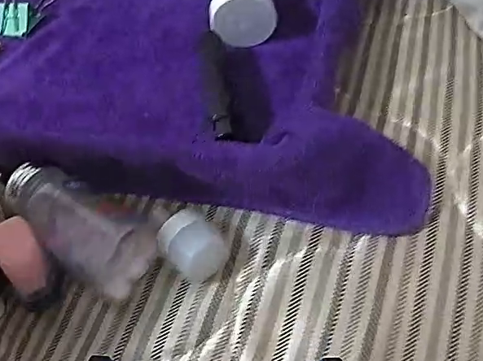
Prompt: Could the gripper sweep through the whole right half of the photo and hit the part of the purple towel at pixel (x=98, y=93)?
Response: no

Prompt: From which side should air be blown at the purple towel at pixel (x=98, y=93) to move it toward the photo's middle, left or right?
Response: left

